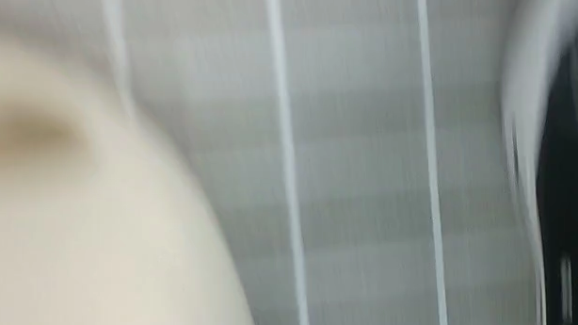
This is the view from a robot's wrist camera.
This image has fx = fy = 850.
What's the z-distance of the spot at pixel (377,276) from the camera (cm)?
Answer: approx. 30.3 centimeters
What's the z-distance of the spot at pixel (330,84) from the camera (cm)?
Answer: approx. 29.6 centimeters
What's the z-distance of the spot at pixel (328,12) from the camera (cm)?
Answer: approx. 29.4 centimeters
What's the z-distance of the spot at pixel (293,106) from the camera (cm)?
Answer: approx. 29.4 centimeters
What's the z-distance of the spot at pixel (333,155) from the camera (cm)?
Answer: approx. 29.7 centimeters
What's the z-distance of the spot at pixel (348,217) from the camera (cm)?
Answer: approx. 30.0 centimeters
